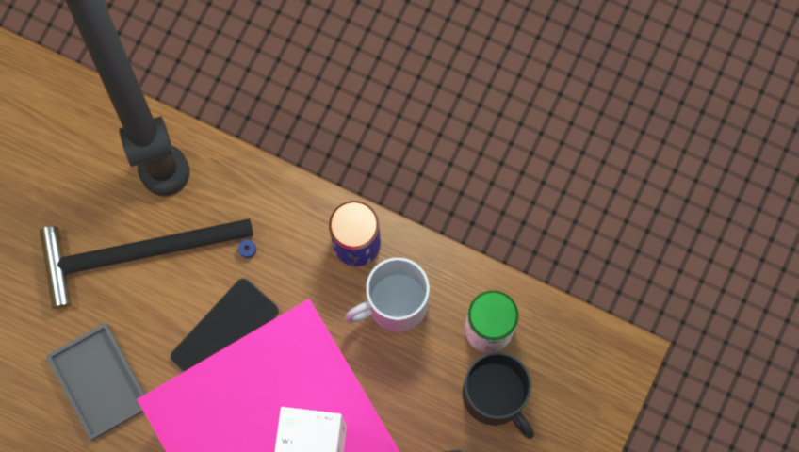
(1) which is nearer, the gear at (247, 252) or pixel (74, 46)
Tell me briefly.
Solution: Pretty sure it's the gear at (247, 252).
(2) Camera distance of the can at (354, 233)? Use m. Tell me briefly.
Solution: Roughly 2.03 meters.
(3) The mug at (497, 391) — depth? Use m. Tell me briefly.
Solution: Roughly 2.10 meters.
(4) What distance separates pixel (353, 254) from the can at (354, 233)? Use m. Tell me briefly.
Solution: Around 0.04 meters.
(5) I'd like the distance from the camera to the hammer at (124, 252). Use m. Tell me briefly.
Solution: 2.12 meters or so.
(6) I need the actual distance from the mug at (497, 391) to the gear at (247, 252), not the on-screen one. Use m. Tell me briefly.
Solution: Straight line: 0.39 meters.
